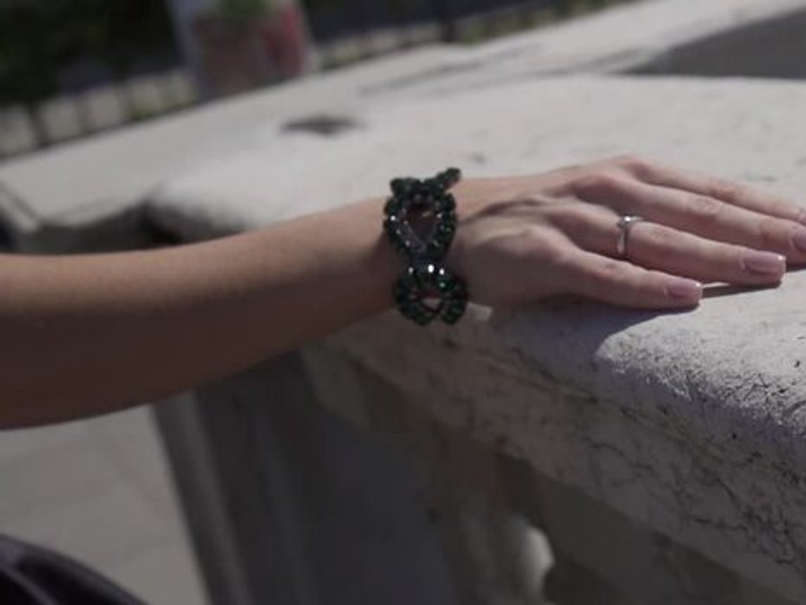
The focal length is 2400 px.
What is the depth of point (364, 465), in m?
1.457
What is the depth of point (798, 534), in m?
0.858
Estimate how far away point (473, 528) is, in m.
1.308
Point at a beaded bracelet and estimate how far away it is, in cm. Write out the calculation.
Position in the image: (426, 248)
Edge pixels: (419, 180), (433, 320)
Size in pixels = sqrt((433 - 419)^2 + (320 - 180)^2) = 141 px
Actual size: about 6.0 cm
Depth = focal length * actual size / size in pixels = 2400 * 6.0 / 141 = 102.1 cm
